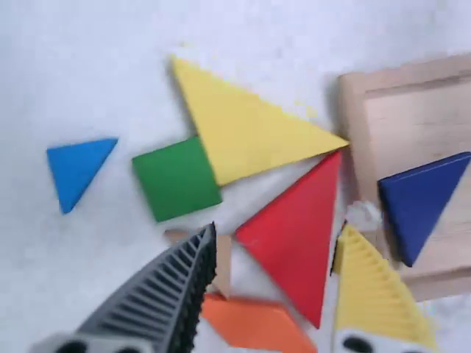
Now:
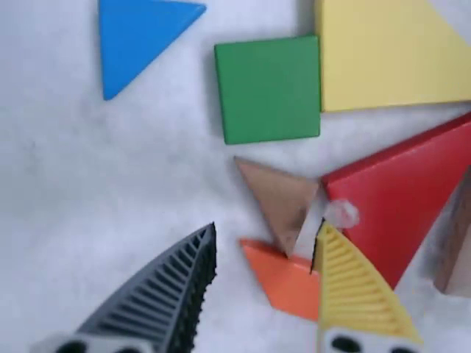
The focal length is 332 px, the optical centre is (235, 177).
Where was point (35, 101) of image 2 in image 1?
[18, 227]
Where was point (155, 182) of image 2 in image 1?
[114, 265]
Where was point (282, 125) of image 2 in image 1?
[191, 200]
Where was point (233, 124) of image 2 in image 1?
[156, 209]
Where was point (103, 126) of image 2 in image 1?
[68, 232]
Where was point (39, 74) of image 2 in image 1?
[18, 208]
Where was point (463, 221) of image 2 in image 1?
hidden
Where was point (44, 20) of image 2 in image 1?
[16, 172]
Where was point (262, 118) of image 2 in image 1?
[175, 199]
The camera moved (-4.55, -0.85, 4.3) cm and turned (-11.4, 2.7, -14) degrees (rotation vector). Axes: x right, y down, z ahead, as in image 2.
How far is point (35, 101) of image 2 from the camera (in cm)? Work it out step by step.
Same point in image 1: (18, 227)
Lens distortion: small
With the camera's turn undone = (18, 227) rotated by (11.4, -2.7, 14) degrees = (-4, 104)
Shift in x = -4 - 35 = -39 px
Pixels from centre = -4 - 235 = -239 px
Depth = (focal length * move right - pixels from centre * move ahead) / shift = (332 * (-4.55) - (-239) * 4.3) / (-39) = (-1510.6 - (-1027.7)) / (-39) = -482.9 / (-39) = 12.4 cm
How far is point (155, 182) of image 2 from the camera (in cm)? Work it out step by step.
Same point in image 1: (114, 265)
Lens distortion: small
With the camera's turn undone = (114, 265) rotated by (11.4, -2.7, 14) degrees = (89, 165)
Shift in x = 89 - 155 = -66 px
Pixels from centre = 89 - 235 = -146 px
Depth = (focal length * move right - pixels from centre * move ahead) / shift = (332 * (-4.55) - (-146) * 4.3) / (-66) = (-1510.6 - (-627.8)) / (-66) = -882.8 / (-66) = 13.4 cm
